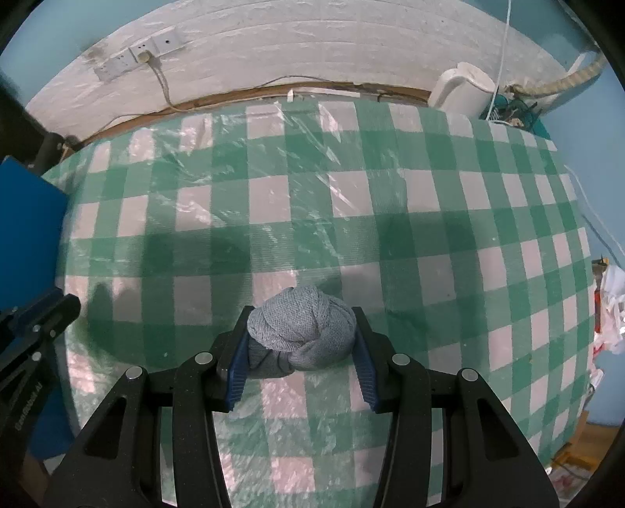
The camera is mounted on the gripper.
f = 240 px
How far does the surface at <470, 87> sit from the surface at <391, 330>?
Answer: about 61.4cm
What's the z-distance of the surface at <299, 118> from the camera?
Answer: about 16.9cm
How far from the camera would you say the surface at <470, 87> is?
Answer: about 37.1cm
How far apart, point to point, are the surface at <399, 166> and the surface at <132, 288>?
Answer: about 22.9cm
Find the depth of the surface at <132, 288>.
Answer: about 15.2cm
